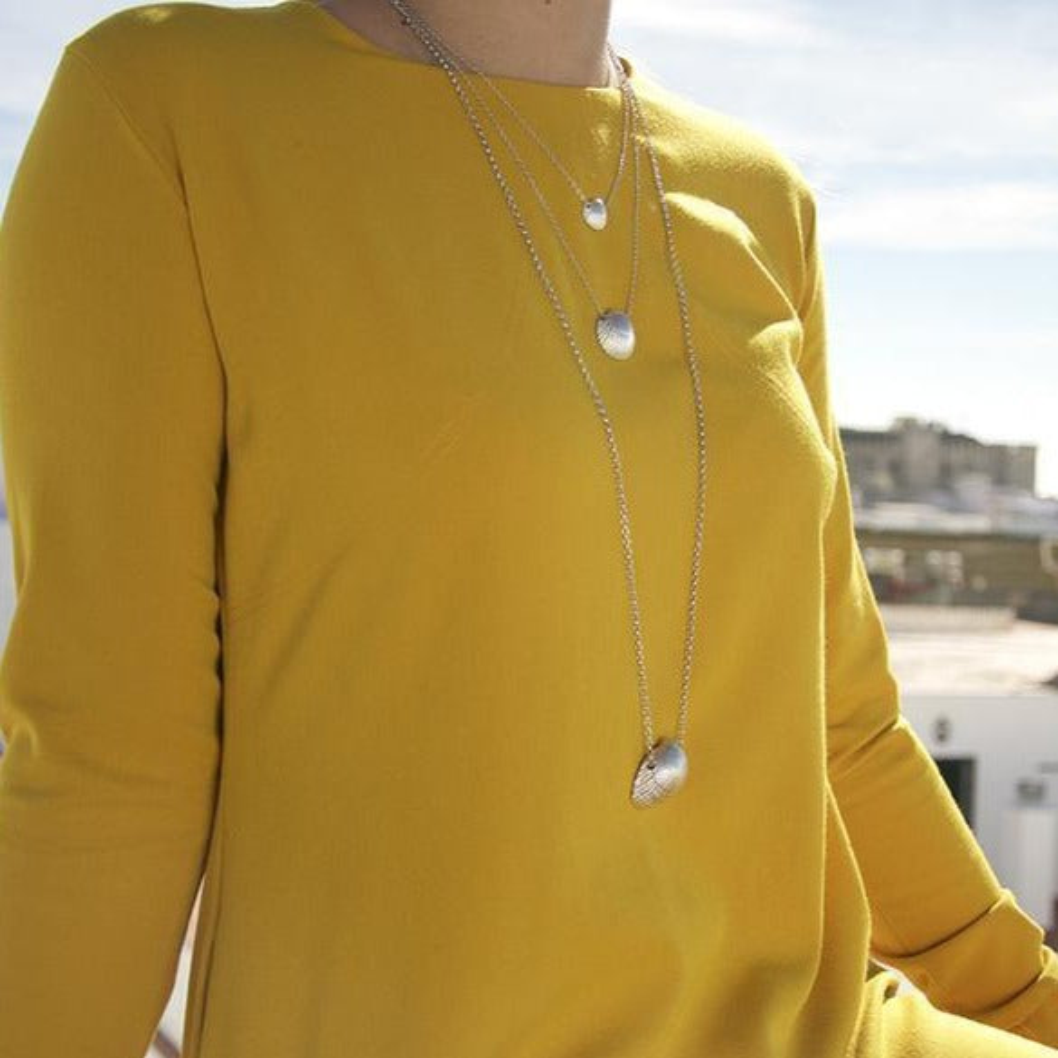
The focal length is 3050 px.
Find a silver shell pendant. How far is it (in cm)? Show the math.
Position in the image: (659, 773)
Endpoints: (637, 805), (679, 744)
Apparent size = sqrt((679 - 637)^2 + (805 - 744)^2) = 74 px
Physical size ≈ 3.6 cm
Distance from the camera = focal length * physical size / apparent size = 3050 * 3.6 / 74 = 148.4 cm
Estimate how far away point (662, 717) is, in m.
1.493
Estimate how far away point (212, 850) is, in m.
1.439
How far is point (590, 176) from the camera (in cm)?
157.2
